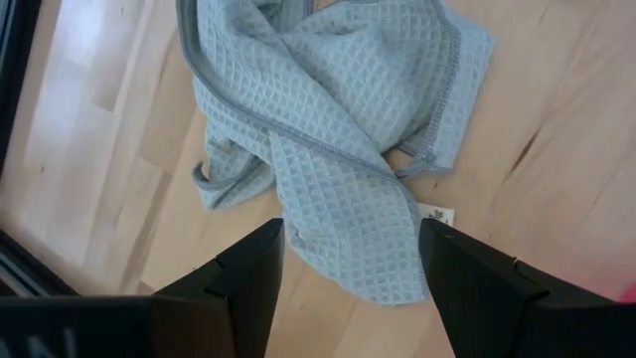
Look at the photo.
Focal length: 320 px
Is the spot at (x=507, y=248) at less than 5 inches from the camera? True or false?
False.

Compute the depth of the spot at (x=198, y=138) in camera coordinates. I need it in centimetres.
28.1 centimetres.

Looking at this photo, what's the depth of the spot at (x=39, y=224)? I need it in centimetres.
35.7 centimetres.

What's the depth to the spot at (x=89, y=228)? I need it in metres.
0.330 metres.

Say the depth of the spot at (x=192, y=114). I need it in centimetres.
28.2 centimetres.

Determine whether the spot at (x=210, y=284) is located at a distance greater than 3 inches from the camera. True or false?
False.

